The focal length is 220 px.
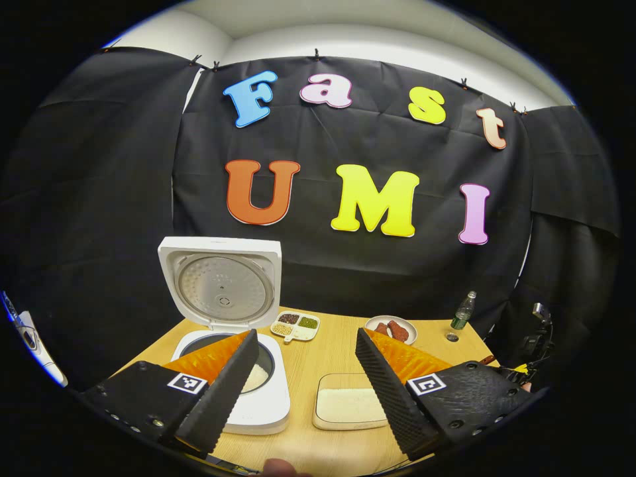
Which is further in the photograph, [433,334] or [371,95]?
[371,95]

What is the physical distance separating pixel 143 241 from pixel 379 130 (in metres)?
1.091

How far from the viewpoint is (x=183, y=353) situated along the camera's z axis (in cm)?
29.5

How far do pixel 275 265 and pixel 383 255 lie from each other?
0.568 metres

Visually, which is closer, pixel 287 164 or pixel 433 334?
pixel 433 334

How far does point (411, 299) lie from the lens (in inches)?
32.87

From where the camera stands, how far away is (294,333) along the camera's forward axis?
23.95 inches

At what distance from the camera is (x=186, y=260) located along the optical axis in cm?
31.9

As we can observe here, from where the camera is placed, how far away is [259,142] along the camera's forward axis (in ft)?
2.502

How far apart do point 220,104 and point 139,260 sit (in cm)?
86.4

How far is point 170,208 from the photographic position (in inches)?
29.76

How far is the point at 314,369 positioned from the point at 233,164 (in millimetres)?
877

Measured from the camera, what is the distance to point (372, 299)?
84.5 cm

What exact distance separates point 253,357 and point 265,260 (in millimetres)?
235

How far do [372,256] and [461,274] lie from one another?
1.431 ft

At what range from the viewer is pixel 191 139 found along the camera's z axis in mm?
728

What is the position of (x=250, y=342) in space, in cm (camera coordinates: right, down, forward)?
(-4.6, 8.2, 12.5)

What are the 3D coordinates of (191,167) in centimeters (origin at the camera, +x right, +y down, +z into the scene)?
(-55.7, -35.4, 76.1)

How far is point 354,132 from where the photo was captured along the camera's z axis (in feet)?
2.406

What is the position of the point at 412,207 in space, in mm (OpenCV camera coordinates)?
(376, -139, 773)
